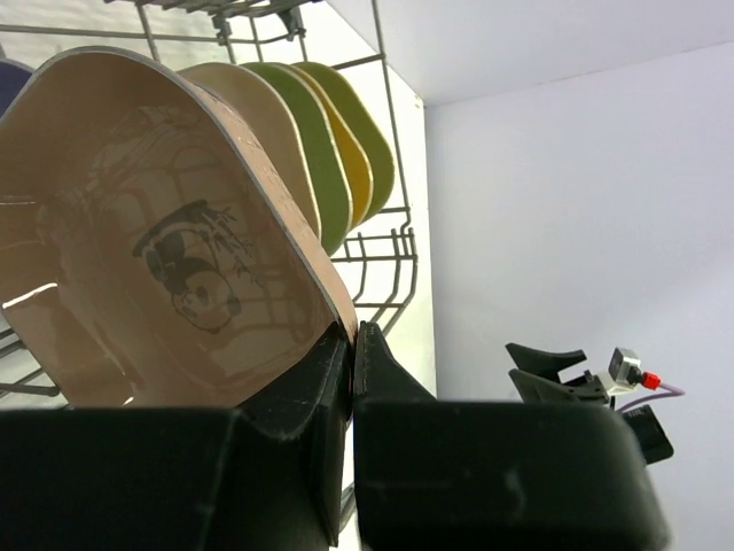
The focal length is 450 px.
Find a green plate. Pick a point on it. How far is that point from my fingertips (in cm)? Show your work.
Where the fingertips would meet: pixel (352, 330), depth ≈ 14.9 cm
Green plate: pixel (329, 183), depth ≈ 29.7 cm
Ahead = object depth - fingertip depth = 29.7 - 14.9 = 14.8 cm
Right of the fingertips ≈ -2.1 cm
Down from the fingertips ≈ -8.1 cm
Distance = √(ahead² + right² + down²) = √(14.8² + (-2.1)² + (-8.1)²) = 17.0 cm
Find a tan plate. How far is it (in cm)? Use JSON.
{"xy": [169, 278], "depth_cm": 17.9}
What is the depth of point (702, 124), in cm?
83.4
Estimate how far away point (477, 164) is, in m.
1.019
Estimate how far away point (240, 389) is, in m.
0.176
